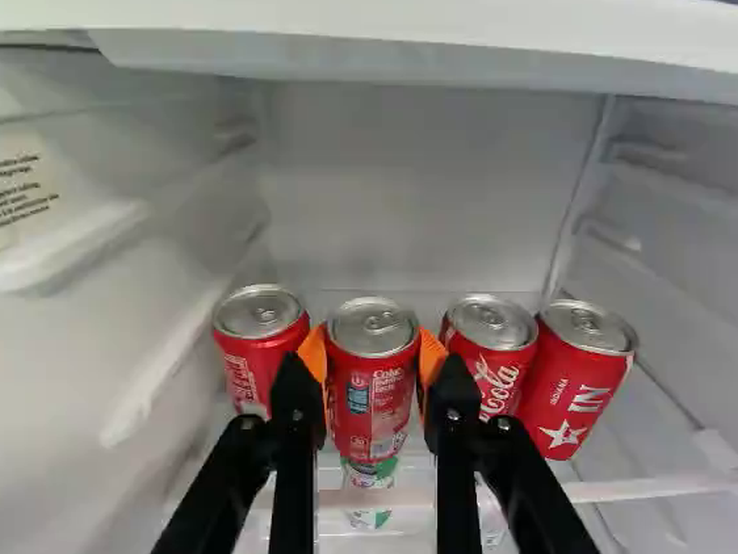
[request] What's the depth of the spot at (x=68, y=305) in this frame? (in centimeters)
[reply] About 12.3 centimeters.
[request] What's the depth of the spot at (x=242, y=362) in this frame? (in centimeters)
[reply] About 17.4 centimeters.
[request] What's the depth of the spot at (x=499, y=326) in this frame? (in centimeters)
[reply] About 18.3 centimeters.
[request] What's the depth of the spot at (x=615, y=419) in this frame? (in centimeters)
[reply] About 31.3 centimeters.
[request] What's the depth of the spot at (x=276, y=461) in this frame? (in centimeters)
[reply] About 11.2 centimeters.
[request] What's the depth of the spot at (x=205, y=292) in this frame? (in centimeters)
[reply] About 22.9 centimeters.
